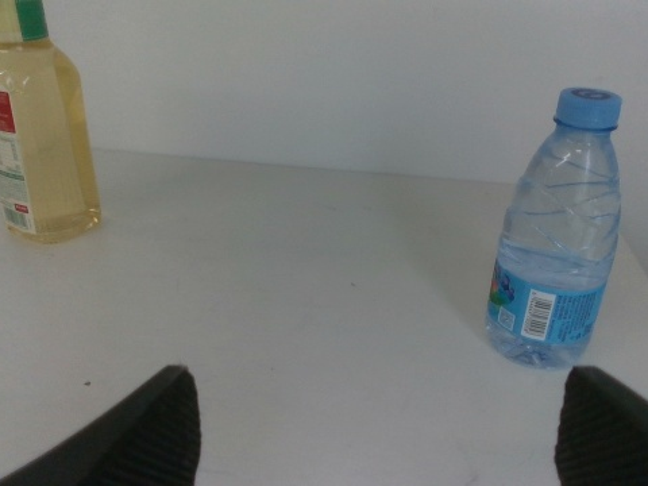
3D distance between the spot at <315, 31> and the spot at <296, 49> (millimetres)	25
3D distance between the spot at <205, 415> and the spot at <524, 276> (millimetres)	197
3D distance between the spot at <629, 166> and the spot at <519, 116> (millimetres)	131
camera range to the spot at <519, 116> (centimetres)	61.1
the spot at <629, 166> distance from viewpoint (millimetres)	625
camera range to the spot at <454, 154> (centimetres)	63.9
